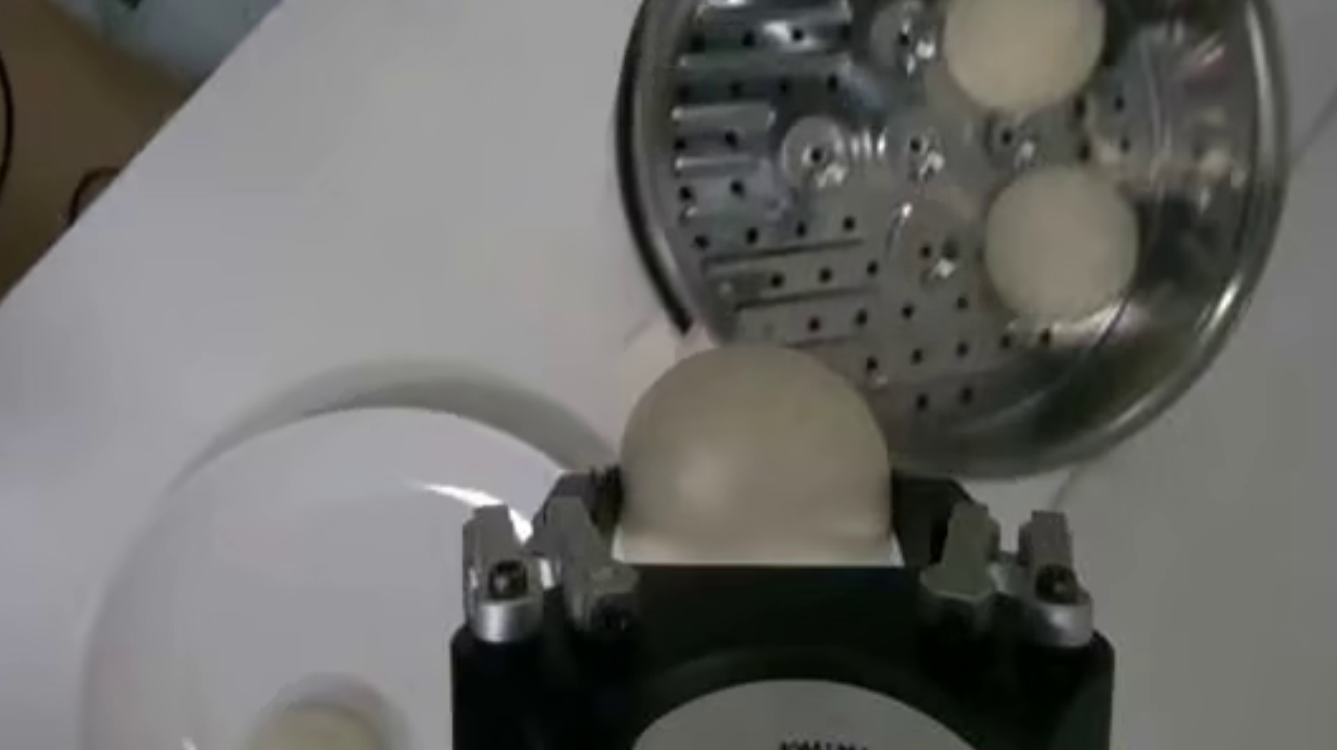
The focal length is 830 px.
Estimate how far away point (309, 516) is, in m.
0.483
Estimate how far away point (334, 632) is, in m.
0.490
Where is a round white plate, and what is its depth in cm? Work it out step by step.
Position in the image: (286, 599)
Endpoints: (320, 417), (320, 700)
Size in the image = 700 - 417 = 283 px
Real size ~ 17.3 cm
Depth = focal length * real size / size in the image = 830 * 17.3 / 283 = 50.7 cm
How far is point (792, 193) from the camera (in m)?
0.399
